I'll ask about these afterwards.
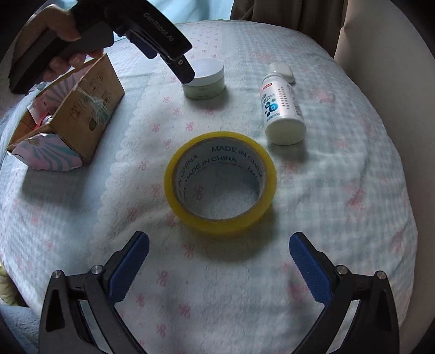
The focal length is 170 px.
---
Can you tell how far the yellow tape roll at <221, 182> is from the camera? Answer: 17.0 cm
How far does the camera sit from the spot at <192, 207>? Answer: 16.2 cm
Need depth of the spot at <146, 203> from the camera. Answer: 16.7 cm
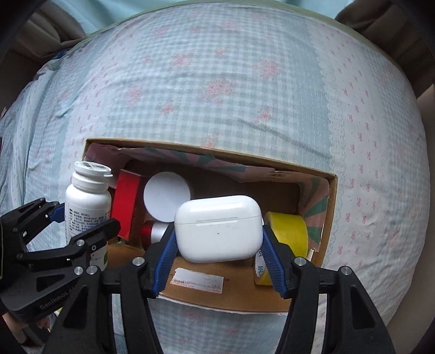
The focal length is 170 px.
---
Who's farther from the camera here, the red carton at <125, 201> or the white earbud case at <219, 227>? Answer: the red carton
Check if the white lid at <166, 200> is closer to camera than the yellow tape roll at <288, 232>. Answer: no
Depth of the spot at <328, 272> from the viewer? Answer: 6.4 cm
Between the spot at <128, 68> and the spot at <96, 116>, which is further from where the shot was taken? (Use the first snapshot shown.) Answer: the spot at <128, 68>
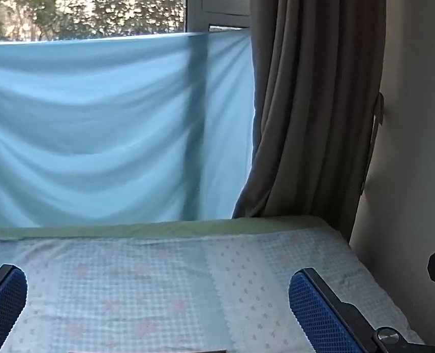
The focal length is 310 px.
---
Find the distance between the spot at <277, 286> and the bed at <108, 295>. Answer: 45.4 cm
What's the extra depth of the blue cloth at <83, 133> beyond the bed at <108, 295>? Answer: 30.7 cm
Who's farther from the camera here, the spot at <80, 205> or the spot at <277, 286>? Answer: the spot at <80, 205>
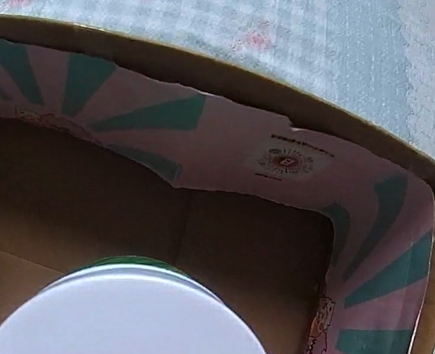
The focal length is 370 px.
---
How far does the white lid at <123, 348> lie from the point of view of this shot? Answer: 6.4 cm
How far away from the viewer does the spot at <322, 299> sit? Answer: 17.9 cm
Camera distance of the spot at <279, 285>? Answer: 18.5 cm
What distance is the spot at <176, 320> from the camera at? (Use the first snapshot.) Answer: 11.5 cm
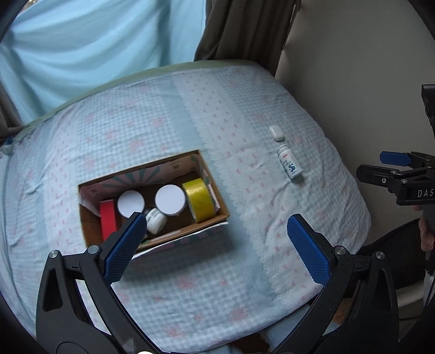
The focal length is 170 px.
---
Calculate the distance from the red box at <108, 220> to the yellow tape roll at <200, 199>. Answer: 22.6 cm
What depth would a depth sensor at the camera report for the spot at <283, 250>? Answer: 37.2 cm
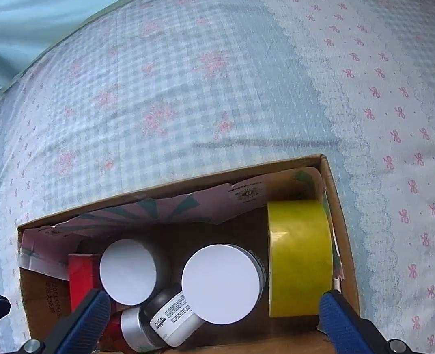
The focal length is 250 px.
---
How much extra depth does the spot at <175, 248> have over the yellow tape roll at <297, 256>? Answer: 10.0 cm
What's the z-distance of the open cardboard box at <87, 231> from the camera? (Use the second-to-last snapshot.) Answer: 25.4 cm
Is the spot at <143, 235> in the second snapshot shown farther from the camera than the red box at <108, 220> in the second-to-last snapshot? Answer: no
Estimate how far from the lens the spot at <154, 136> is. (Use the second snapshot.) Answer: 25.4 cm
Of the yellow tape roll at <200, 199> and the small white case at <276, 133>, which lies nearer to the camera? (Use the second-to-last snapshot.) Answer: the yellow tape roll
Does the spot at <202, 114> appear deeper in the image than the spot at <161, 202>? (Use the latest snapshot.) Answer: yes
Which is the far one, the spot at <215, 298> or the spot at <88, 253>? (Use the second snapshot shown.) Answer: the spot at <215, 298>
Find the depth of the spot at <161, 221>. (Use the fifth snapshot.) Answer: 33.4 cm
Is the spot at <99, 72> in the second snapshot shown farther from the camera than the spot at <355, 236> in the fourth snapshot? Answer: yes
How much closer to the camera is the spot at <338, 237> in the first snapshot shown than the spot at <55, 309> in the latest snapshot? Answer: 7.9 cm
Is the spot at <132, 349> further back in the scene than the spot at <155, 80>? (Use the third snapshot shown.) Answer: no
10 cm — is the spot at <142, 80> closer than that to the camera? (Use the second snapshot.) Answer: no
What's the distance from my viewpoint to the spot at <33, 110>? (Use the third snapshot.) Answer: 94.2 cm
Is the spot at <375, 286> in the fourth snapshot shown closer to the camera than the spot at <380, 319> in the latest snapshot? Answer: yes
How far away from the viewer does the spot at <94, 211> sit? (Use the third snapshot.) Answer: 116.6 cm
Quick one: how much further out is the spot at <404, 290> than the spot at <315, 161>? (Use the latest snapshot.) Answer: 3.0 cm
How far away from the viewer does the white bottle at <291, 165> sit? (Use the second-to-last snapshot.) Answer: 45.7 cm
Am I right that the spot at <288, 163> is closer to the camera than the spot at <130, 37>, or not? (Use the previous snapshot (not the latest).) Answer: yes
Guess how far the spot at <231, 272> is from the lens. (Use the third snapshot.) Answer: 85.6 cm
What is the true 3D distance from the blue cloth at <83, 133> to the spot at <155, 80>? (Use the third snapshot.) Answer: 31.9 cm
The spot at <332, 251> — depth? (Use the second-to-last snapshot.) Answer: 6.3 cm
